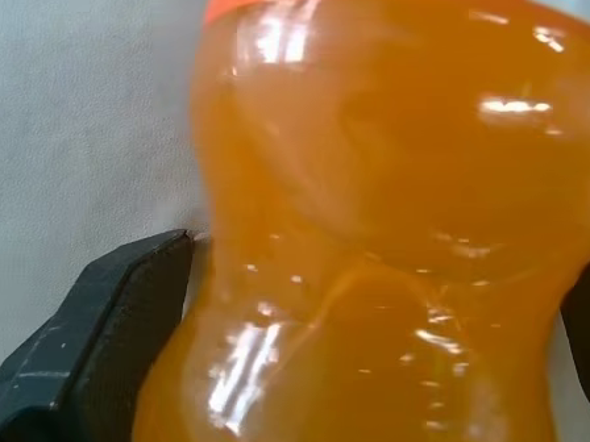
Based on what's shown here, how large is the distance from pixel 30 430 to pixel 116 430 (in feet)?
0.038

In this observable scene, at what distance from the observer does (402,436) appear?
0.209 feet

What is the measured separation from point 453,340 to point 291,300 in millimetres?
21

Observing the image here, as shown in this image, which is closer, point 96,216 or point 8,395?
point 8,395

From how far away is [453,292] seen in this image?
65 millimetres

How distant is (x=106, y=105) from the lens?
99 millimetres

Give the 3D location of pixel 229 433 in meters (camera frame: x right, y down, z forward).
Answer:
(-0.008, 0.026, 0.064)

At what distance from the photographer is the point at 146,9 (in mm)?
101

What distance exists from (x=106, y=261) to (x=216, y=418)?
0.126 feet

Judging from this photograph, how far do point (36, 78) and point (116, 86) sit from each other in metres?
0.015

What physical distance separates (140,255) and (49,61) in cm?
4.4

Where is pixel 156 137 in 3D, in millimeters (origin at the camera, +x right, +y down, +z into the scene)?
(-26, -16, 98)

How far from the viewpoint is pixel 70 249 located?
96mm

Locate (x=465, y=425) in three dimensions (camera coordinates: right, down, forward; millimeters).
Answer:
(21, 26, 64)

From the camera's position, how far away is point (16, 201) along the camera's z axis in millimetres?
99

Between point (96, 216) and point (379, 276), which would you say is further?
point (96, 216)

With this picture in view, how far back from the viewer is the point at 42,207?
0.322 feet

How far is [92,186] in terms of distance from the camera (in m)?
0.098

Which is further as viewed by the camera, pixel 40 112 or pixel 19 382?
pixel 40 112

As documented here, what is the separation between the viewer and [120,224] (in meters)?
0.097

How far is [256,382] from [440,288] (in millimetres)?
26
